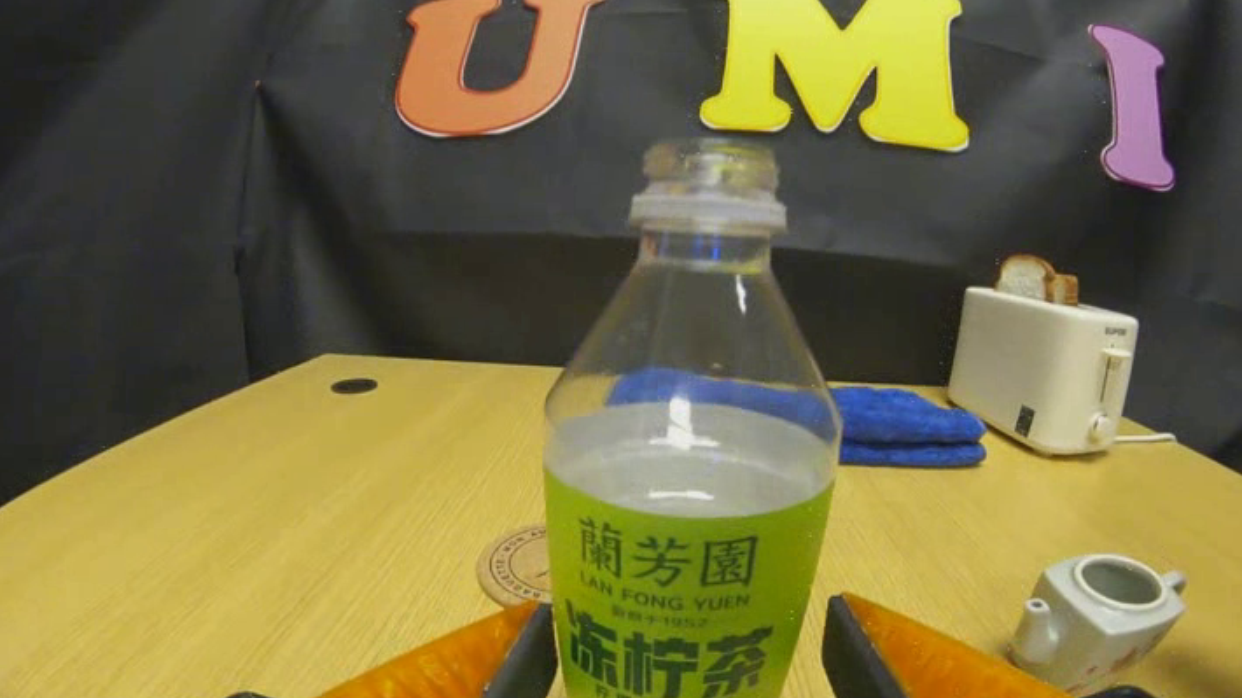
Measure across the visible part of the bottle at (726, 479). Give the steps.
Real size ≈ 5.6 cm
Endpoints: (546, 479), (835, 479)
Size in the image = 835 - 546 = 289 px
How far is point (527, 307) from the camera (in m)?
0.638
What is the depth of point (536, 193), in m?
0.601
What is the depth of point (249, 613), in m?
0.180
